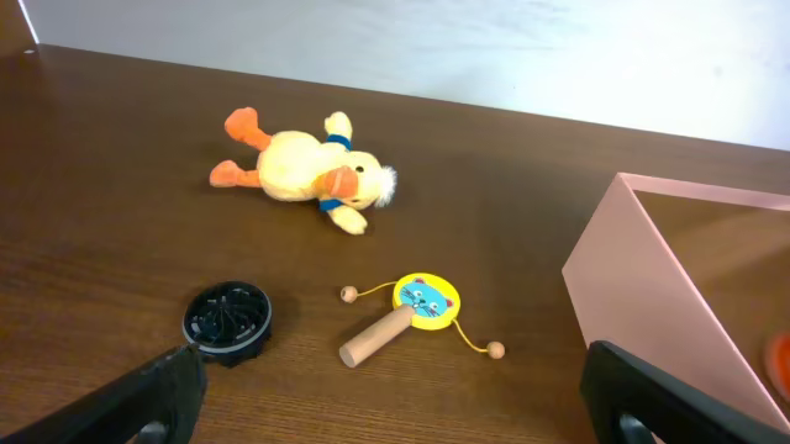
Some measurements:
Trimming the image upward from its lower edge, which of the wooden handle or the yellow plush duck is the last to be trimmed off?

the yellow plush duck

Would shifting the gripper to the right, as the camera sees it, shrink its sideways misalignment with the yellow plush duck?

no

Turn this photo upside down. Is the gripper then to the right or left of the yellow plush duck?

left

